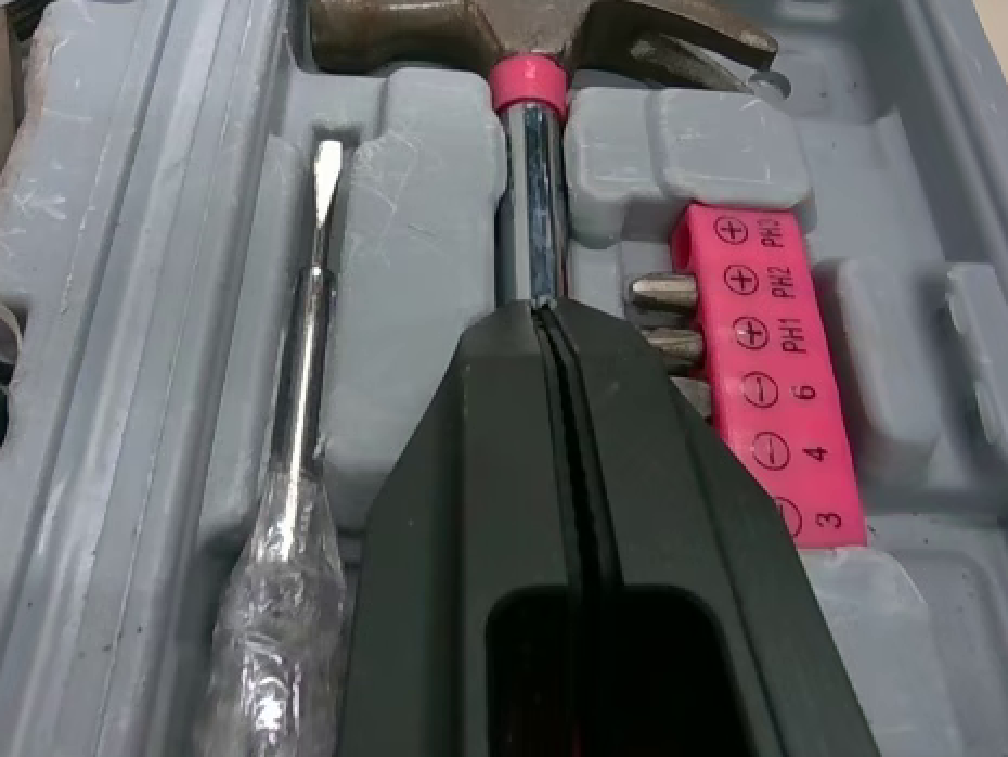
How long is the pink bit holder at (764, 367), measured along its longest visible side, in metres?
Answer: 0.042 m
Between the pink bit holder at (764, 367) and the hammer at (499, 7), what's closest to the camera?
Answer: the pink bit holder
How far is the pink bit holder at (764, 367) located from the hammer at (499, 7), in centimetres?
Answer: 6.4 cm
